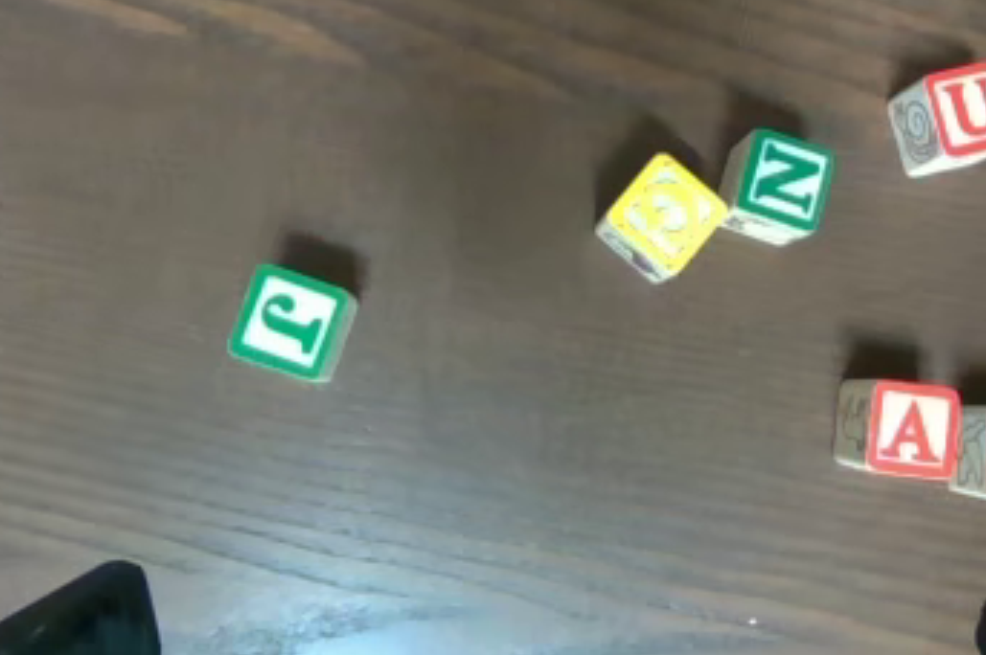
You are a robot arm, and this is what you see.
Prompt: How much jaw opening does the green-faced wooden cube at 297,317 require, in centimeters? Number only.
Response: 3

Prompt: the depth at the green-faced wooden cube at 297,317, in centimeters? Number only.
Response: 29

